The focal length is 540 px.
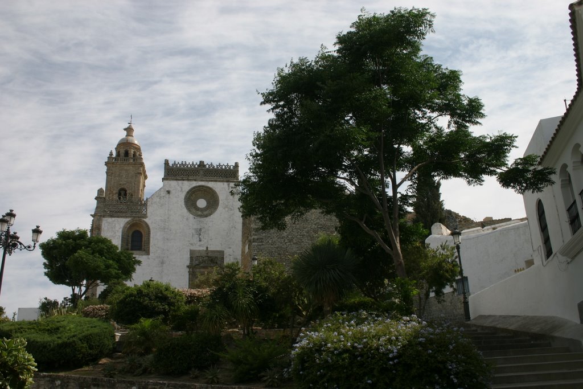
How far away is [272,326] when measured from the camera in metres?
15.4

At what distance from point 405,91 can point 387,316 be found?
5503 millimetres

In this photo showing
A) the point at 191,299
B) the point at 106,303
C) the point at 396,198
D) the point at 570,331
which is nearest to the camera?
the point at 570,331

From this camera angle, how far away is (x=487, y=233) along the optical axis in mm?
22703

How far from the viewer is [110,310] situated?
58.3ft

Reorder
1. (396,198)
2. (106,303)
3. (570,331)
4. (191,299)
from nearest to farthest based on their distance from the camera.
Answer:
(570,331) → (396,198) → (191,299) → (106,303)

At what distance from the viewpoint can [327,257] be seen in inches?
504

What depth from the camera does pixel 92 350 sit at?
42.1ft

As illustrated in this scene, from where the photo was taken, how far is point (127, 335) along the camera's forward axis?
1373cm

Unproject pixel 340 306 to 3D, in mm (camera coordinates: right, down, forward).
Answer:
(1416, 3225, 15492)

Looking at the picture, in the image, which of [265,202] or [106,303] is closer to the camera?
[265,202]

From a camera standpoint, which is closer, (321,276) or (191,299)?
(321,276)

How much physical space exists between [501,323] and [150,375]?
30.2 feet

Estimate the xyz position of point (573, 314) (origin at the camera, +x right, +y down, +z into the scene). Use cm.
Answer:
(618, 263, 1180)

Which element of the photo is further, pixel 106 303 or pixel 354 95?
pixel 106 303

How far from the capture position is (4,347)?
815 centimetres

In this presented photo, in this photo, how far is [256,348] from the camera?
1101 centimetres

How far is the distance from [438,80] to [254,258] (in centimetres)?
1113

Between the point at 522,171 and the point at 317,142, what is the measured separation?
480 centimetres

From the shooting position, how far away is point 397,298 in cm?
1161

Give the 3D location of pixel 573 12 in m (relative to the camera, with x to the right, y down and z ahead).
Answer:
(5.18, -3.35, 9.90)

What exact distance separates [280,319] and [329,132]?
18.9 ft

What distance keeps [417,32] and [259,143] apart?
461cm
